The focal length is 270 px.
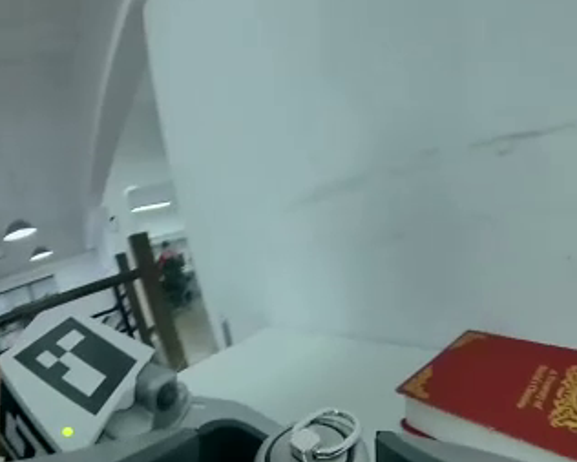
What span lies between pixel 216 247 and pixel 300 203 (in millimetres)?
393

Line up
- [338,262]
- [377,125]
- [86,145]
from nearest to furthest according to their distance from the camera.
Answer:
[377,125] → [338,262] → [86,145]

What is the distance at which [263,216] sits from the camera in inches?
25.52

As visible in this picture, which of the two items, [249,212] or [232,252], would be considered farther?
[232,252]

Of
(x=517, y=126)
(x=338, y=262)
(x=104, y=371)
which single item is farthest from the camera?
(x=338, y=262)

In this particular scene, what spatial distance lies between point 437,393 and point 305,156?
440mm

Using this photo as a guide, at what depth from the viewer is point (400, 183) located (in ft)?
1.306

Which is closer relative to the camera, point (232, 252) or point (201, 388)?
point (201, 388)

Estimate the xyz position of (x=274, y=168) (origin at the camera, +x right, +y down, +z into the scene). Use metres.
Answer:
(-0.029, -0.132, 0.596)

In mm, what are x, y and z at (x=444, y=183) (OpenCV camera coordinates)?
(206, -71, 350)

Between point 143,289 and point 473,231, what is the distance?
7.332 ft

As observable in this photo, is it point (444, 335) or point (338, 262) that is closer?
point (444, 335)

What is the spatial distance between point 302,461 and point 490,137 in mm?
384

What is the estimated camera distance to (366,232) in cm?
45.4

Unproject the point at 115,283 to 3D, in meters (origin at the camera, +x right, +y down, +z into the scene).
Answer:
(-1.287, 0.341, 1.839)

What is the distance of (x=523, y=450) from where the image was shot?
128 millimetres

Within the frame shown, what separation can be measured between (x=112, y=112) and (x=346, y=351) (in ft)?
7.500

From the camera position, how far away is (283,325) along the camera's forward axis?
0.656m

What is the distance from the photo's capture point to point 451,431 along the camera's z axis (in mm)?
185

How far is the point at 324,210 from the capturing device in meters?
0.514

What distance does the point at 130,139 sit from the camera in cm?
416.8

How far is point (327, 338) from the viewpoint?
1.722 feet

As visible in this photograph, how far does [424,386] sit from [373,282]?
234 millimetres
